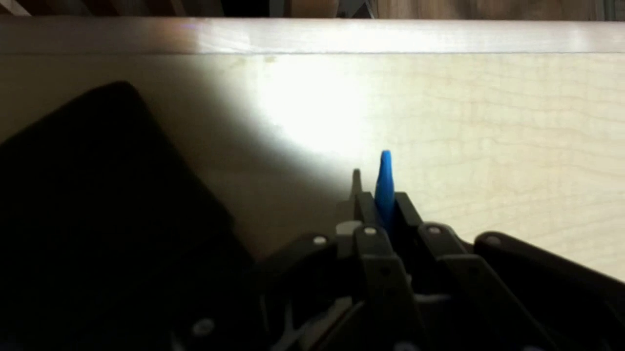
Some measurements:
What distance is the surface at column 587, row 280 from the camera at in centimeters? No need to be exact. Format: JSON
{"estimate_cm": 10}
What depth does the camera see the blue handle at column 385, row 182 at in centimeters? No need to be exact. Format: JSON
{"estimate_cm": 16}
What is the distance between the camera and the dark beanie at column 108, row 220 in centimeters? No need to be exact. Format: JSON
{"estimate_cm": 17}
Estimate the camera's range to the surface at column 606, row 43. Give it in centimeters. No need to be exact. Format: JSON
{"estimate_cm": 23}
What distance is there between the dark beanie at column 108, row 220 and the blue handle at column 385, row 182 in centimeters? No need to be exact. Format: JSON
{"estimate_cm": 13}
Give me the range from the camera to the surface at column 562, row 175. Give it in centimeters. No need to be exact. Format: JSON
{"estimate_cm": 22}
